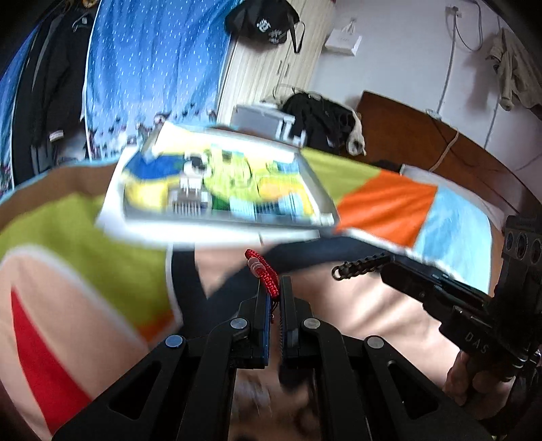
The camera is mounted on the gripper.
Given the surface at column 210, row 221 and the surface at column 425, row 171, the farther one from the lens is the surface at column 425, row 171.
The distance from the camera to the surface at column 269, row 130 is 840mm.
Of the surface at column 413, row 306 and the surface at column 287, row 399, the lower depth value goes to the surface at column 287, row 399.
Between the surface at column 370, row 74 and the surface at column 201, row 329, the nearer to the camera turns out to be the surface at column 201, row 329.
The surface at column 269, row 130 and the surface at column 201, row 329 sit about 837mm from each other.
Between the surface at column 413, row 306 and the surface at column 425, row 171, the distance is 856mm.
